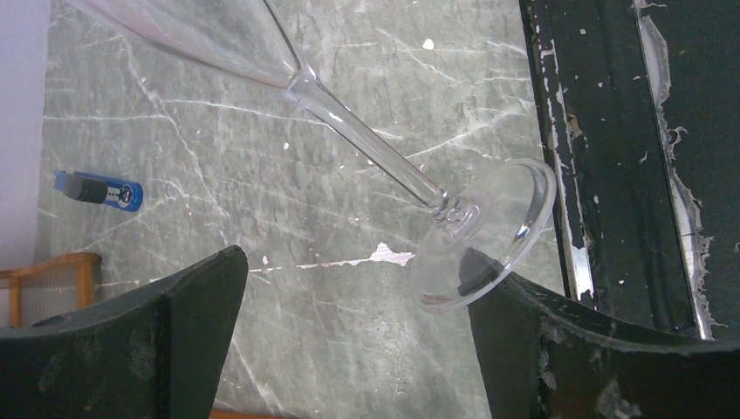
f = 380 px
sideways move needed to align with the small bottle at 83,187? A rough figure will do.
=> From here, 12 inches left.
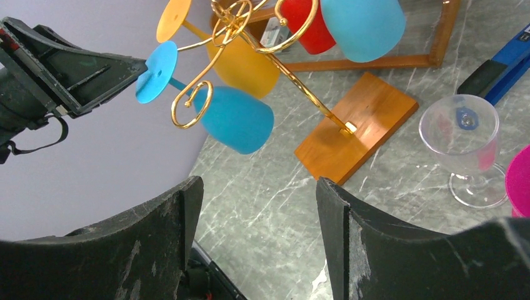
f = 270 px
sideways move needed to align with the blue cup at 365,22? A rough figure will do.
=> From here, 4 inches right.
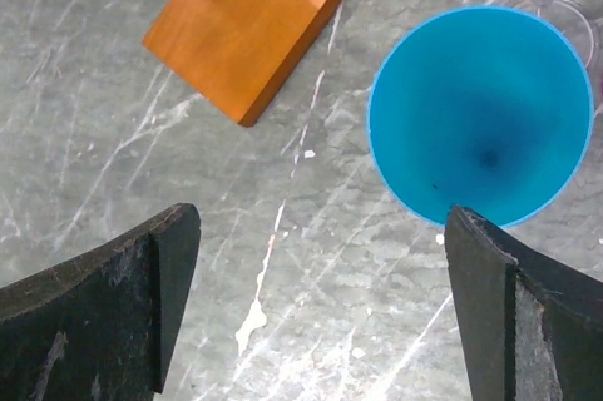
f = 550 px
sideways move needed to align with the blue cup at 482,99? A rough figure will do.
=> From here, 3 inches right.
